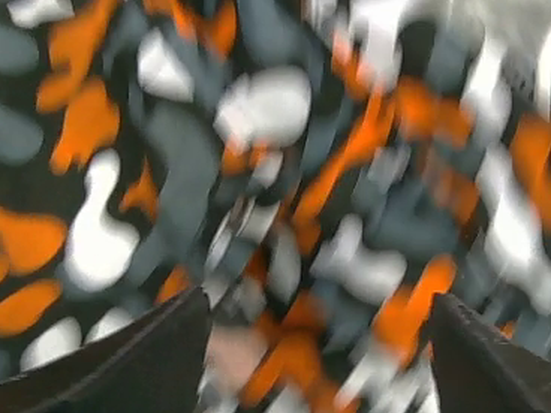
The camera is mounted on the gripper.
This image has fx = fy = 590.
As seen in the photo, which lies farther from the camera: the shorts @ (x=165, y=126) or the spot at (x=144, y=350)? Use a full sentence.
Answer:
Of the pair the shorts @ (x=165, y=126) and the spot at (x=144, y=350), the one farther out is the shorts @ (x=165, y=126).
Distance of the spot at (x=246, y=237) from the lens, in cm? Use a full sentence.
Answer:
The spot at (x=246, y=237) lies at roughly 28.2 cm from the camera.
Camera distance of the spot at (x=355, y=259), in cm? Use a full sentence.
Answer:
Looking through the camera, the spot at (x=355, y=259) is about 27.2 cm away.
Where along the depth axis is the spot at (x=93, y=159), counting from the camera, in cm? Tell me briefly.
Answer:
The depth of the spot at (x=93, y=159) is 26.6 cm.
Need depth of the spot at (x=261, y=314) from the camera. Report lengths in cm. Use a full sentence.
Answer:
The range from the camera to the spot at (x=261, y=314) is 29.4 cm.
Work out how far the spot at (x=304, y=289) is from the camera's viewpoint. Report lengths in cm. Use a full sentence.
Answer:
In camera coordinates, the spot at (x=304, y=289) has a depth of 28.4 cm.
